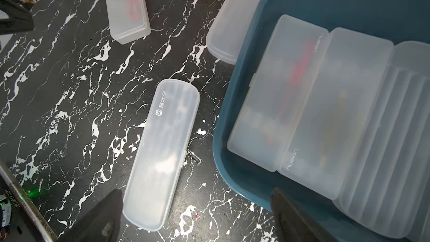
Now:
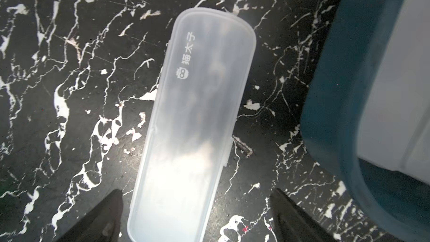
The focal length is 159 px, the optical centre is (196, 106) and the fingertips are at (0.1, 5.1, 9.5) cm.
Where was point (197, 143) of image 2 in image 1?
[168, 154]
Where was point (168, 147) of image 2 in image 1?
[150, 156]
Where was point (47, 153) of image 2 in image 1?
[83, 157]
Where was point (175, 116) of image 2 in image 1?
[155, 137]
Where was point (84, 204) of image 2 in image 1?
[99, 192]
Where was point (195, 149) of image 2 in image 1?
[166, 158]
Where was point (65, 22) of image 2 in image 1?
[104, 84]
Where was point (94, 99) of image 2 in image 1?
[113, 125]
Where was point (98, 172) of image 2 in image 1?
[110, 171]
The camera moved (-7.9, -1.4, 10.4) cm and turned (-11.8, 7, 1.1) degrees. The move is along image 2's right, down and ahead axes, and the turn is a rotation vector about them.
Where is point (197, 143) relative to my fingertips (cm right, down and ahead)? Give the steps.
In image 1: (168, 154)
Lens distortion: small
With the camera's turn undone = (168, 154) rotated by (11.8, -7, -1.1) degrees = (150, 121)
Parallax in x = 150 − 197 = -47 px
Pixels from centre = 150 − 196 = -46 px
Depth = (focal length × move right − pixels from centre × move ahead) ÷ parallax = (159 × (-7.9) − (-46) × 10.4) ÷ (-47) = (-1256.1 − (-478.4)) ÷ (-47) = -777.7 ÷ (-47) = 16.5 cm
Right of the camera ≈ 0.1 cm
Down from the camera ≈ 3.6 cm
From the fingertips = (right, down, depth) − fingertips = (0.1, 3.6, 16.5) − (0.1, 5.1, 9.5) = (0.0, -1.5, 7.0) cm
Between the fingers? no
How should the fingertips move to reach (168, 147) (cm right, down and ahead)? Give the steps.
In image 1: (150, 156)
Lens distortion: small
With the camera's turn undone = (150, 156) rotated by (11.8, -7, -1.1) degrees = (131, 124)
Parallax in x = 131 − 168 = -37 px
Pixels from centre = 131 − 196 = -65 px
Depth = (focal length × move right − pixels from centre × move ahead) ÷ parallax = (159 × (-7.9) − (-65) × 10.4) ÷ (-37) = (-1256.1 − (-676)) ÷ (-37) = -580.1 ÷ (-37) = 15.7 cm
Right of the camera ≈ -2.8 cm
Down from the camera ≈ 3.8 cm
From the fingertips = (right, down, depth) − fingertips = (-2.8, 3.8, 15.7) − (0.1, 5.1, 9.5) = (-2.9, -1.3, 6.2) cm
Between the fingers? no
